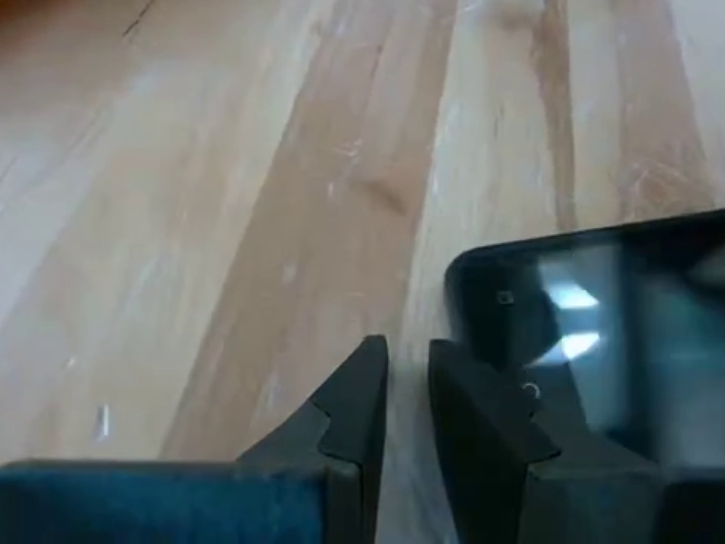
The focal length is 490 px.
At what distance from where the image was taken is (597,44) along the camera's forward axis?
0.516 feet

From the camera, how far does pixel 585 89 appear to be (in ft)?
0.49

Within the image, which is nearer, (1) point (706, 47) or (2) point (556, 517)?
(2) point (556, 517)

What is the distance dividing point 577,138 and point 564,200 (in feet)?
0.08

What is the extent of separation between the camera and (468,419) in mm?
76

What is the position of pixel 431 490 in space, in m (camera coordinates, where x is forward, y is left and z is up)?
(0.098, -0.014, -0.044)

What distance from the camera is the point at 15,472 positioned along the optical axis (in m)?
0.03

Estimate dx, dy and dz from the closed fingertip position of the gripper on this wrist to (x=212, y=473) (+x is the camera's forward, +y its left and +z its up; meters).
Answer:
(-0.075, 0.020, 0.006)

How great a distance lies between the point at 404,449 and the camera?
0.335 ft

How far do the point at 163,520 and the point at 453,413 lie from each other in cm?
5.7

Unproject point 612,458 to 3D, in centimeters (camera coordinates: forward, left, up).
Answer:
(5.8, -3.0, -2.2)

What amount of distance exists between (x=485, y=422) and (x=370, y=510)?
0.02 m

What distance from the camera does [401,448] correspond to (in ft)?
0.34

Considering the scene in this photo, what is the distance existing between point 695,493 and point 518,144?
0.12 m

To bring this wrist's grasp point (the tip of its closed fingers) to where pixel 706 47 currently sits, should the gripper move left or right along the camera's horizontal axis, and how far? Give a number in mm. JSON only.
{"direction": "right", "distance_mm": 98}

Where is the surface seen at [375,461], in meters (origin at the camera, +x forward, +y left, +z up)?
(0.077, -0.002, -0.030)

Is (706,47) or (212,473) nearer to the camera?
(212,473)

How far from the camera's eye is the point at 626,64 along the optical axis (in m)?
0.15

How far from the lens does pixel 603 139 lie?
5.56 inches

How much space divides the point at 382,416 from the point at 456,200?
7.1 centimetres

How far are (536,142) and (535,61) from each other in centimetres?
3.3

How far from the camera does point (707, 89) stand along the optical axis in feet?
0.48

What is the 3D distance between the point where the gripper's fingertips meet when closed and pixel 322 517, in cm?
7.5
